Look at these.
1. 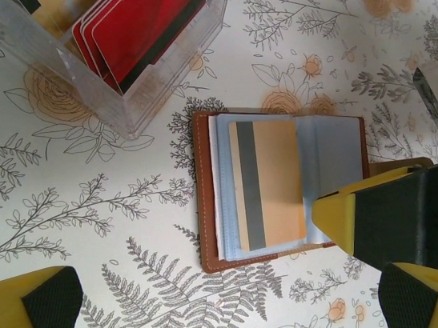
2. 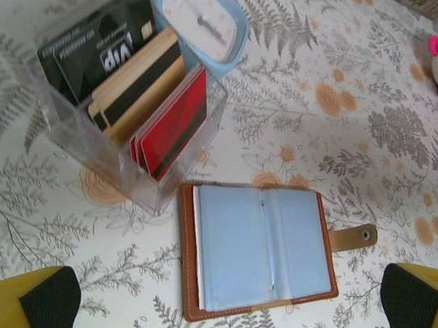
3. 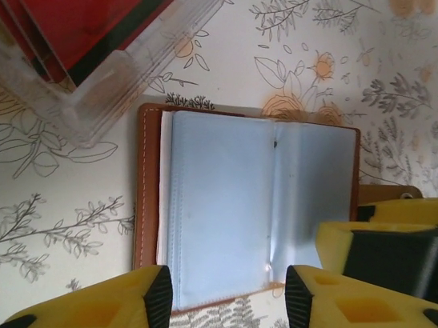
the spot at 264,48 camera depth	18.1 centimetres.
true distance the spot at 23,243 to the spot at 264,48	15.5 centimetres.
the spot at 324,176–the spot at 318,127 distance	3.2 centimetres.
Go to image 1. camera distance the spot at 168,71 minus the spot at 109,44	5.6 centimetres.
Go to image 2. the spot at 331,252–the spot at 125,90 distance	24.2 centimetres.
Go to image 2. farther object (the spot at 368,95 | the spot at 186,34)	The spot at 368,95.
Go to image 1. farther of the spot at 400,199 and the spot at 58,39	The spot at 400,199.
